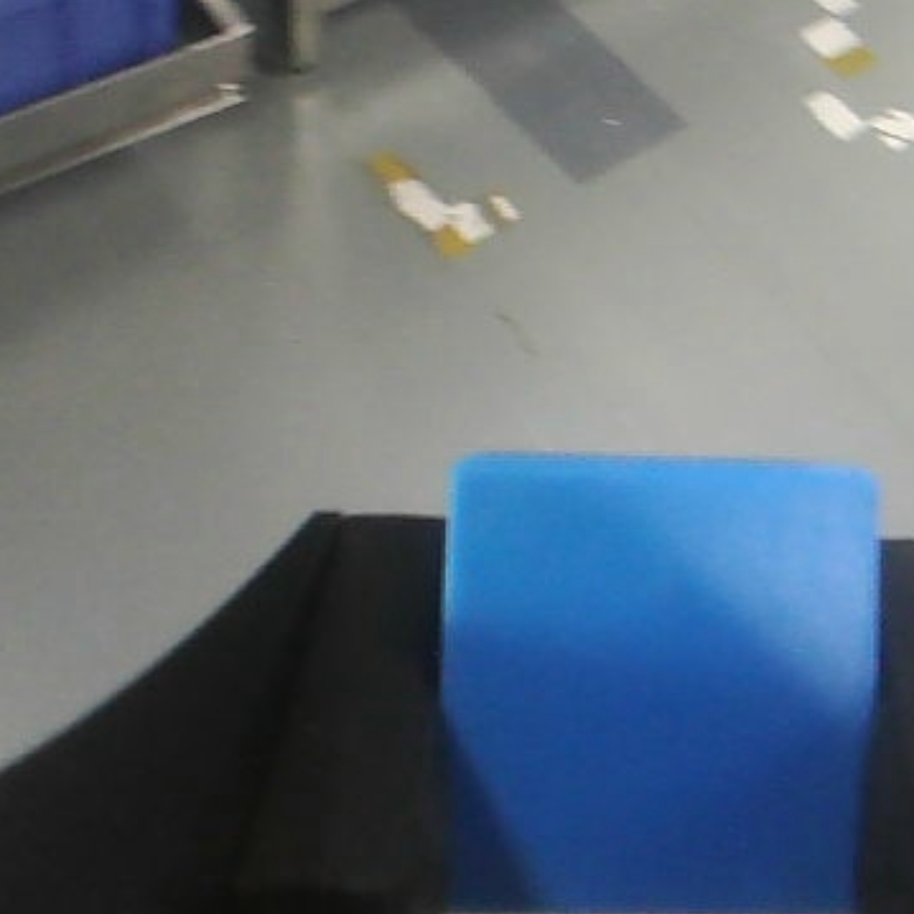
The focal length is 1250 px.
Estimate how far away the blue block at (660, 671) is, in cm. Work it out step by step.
Real size ≈ 3.9 cm
Endpoints: (656, 913), (664, 460)
Size in pixels = √((664 − 656)² + (913 − 460)²) = 453 px
Depth = focal length × real size / size in pixels = 1250 × 3.9 / 453 = 10.8 cm
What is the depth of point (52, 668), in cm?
101.4
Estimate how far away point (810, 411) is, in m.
1.261
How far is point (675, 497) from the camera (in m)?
0.101
